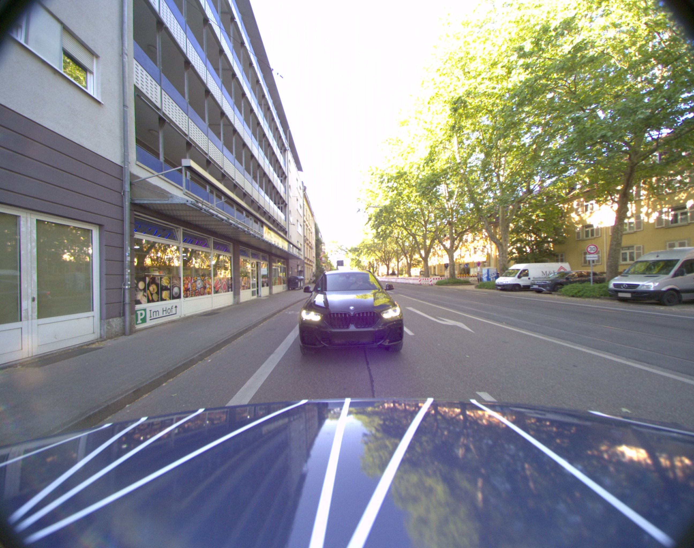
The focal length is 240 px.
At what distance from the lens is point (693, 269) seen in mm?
10856

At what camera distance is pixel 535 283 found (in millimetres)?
18056

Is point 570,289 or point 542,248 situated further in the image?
point 542,248

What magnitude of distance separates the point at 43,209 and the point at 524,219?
3847 centimetres

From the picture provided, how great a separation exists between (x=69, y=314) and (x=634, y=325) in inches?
551

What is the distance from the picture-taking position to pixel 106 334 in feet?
17.1

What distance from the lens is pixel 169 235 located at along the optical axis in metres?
8.24

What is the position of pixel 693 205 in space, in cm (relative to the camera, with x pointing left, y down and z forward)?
(-2705, -560, 1911)

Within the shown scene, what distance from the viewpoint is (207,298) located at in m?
9.44

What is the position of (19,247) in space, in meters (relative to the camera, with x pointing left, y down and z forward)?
(5.26, -0.47, 3.90)

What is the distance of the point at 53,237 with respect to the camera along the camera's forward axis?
174 inches

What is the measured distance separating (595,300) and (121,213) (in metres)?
21.0

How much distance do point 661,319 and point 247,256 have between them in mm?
17473

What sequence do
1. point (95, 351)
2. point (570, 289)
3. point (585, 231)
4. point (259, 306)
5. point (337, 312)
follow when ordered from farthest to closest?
point (585, 231)
point (570, 289)
point (259, 306)
point (95, 351)
point (337, 312)

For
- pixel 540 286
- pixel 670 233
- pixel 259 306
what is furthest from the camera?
pixel 670 233

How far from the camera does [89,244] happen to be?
5023 mm

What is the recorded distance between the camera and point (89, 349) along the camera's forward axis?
4.93 metres

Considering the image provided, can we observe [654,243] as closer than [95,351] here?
No

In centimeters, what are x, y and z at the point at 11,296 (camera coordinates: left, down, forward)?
(527, 31, 382)

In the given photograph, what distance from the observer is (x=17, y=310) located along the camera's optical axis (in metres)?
3.88

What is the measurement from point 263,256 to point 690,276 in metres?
22.2

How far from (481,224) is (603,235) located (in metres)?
15.2

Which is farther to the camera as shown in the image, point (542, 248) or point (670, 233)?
point (542, 248)
